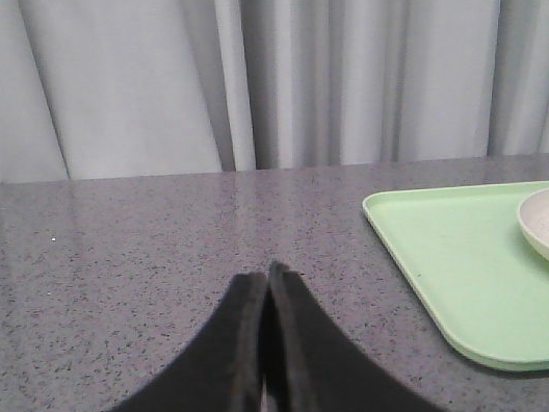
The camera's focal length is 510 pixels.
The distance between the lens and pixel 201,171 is 66.2 cm.
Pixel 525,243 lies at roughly 44.4 cm from the camera.
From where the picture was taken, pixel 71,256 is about 45.8 cm away.
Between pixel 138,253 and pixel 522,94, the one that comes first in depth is pixel 138,253.
